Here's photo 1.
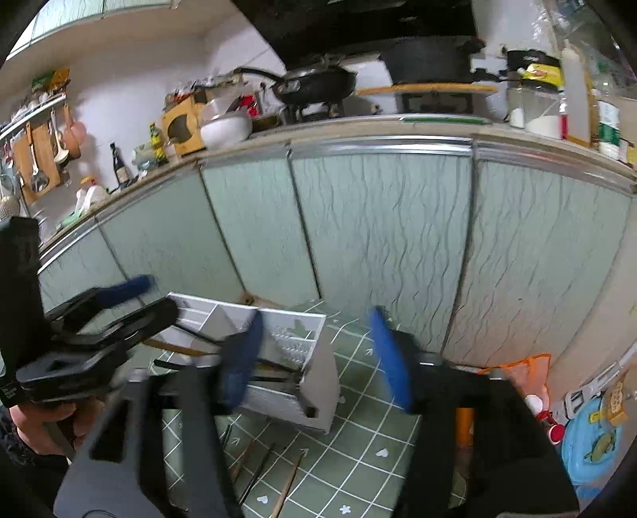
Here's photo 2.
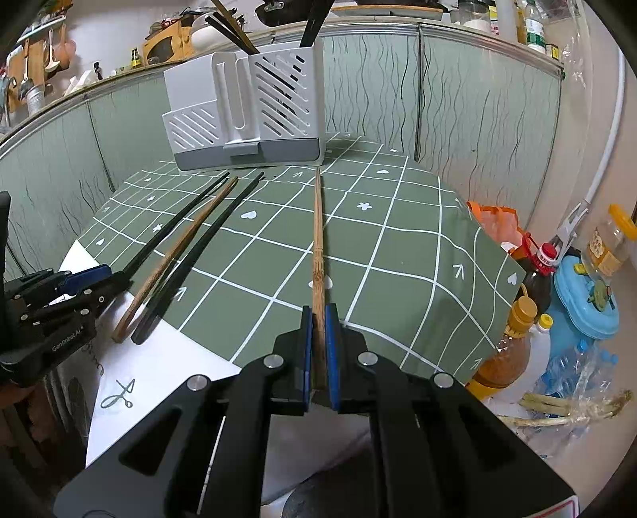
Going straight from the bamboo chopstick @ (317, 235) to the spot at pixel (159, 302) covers 13 cm.
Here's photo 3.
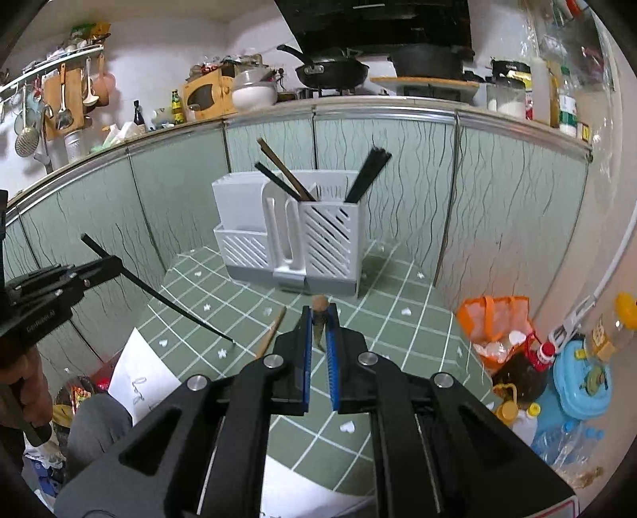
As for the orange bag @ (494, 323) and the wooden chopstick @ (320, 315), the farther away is the orange bag.
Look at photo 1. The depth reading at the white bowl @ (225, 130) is 69 cm.
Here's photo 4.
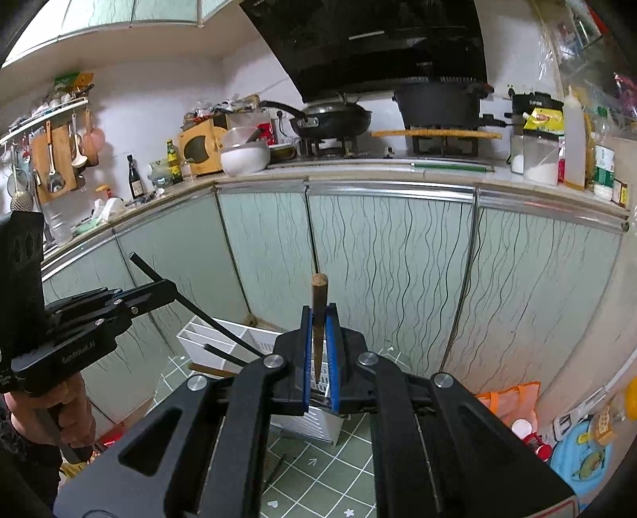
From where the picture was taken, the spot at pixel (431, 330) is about 63 cm away.
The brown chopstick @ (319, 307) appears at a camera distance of 11 cm.
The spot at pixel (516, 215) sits 38 cm from the camera.
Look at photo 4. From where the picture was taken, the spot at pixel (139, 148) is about 100 cm away.
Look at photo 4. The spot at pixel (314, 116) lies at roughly 73 cm from the camera.
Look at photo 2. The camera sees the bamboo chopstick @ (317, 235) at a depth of 18 cm.
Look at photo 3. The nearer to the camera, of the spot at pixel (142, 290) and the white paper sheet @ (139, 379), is the white paper sheet @ (139, 379).
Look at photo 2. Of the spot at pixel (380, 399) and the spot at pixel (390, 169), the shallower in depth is the spot at pixel (380, 399).
